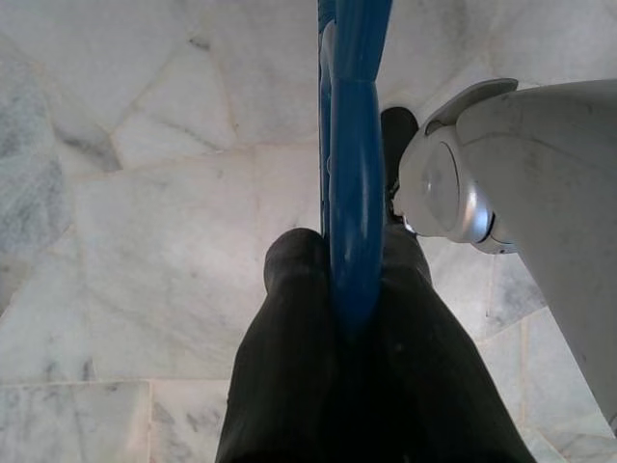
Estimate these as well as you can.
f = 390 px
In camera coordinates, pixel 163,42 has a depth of 564 millimetres.
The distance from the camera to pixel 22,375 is 739 millimetres.
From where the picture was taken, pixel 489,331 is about 629 millimetres away.
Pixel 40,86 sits 600 millimetres from the camera.
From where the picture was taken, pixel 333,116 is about 66 millimetres away.
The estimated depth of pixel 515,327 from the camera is 625 millimetres.
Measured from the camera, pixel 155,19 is 551 millimetres away.
